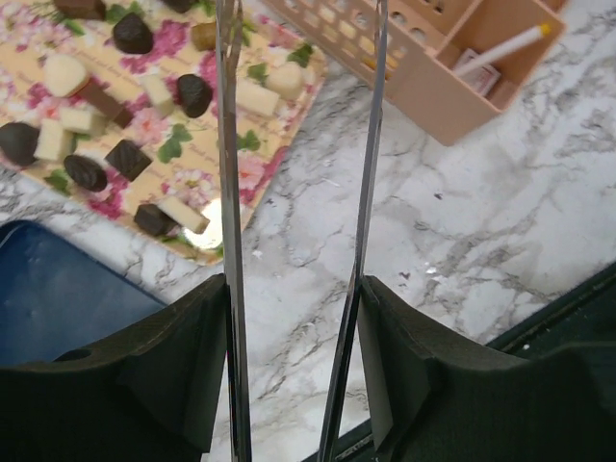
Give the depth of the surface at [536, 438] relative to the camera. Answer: 1.6 inches from the camera.
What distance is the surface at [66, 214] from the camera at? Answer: Approximately 12.6 inches.
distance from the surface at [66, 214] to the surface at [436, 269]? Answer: It comes to 12.9 inches.
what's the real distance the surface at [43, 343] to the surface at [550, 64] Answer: Close to 20.5 inches.
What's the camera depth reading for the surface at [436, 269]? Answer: About 13.5 inches.
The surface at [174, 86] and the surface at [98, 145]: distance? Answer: I'd say 3.2 inches.
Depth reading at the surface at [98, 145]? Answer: About 12.6 inches.
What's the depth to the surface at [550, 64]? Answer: 14.1 inches, roughly.
